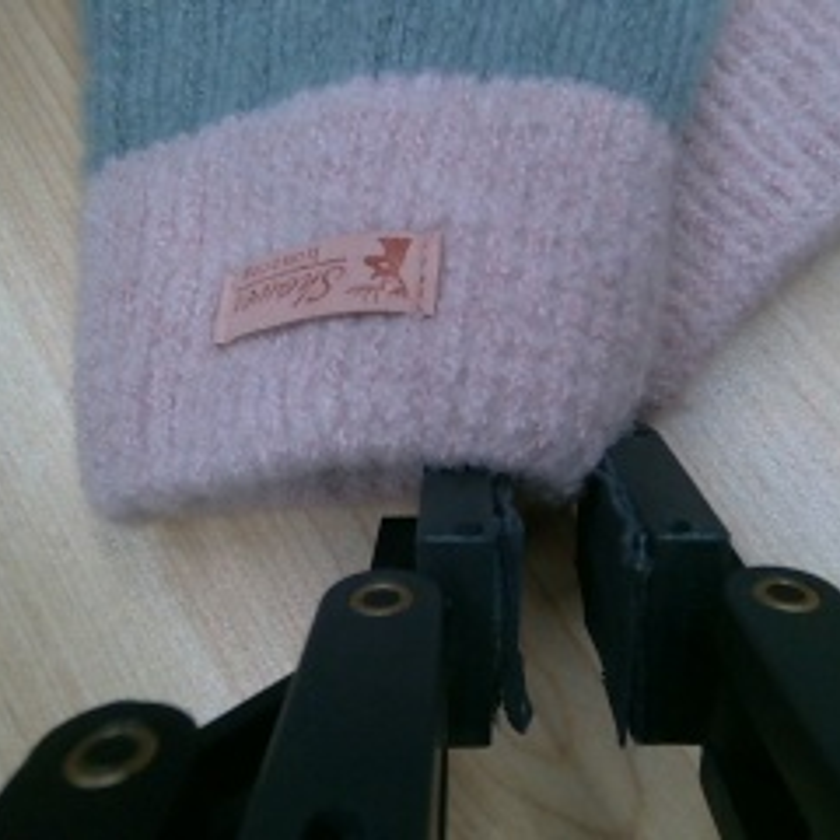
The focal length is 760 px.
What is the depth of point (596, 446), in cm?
8.3
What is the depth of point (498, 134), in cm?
10.5
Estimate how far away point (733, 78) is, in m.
0.121
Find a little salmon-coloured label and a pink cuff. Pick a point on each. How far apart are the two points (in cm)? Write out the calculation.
Little salmon-coloured label: pixel (330, 285), depth ≈ 8.9 cm
Pink cuff: pixel (376, 351), depth ≈ 8.0 cm
Offset in the image plane ≈ 1.1 cm
Depth offset = 8.9 − 8.0 = 0.9 cm
Total distance = √(offset in the image plane² + depth offset²) = √(1.1² + 0.9²) = 1.4 cm
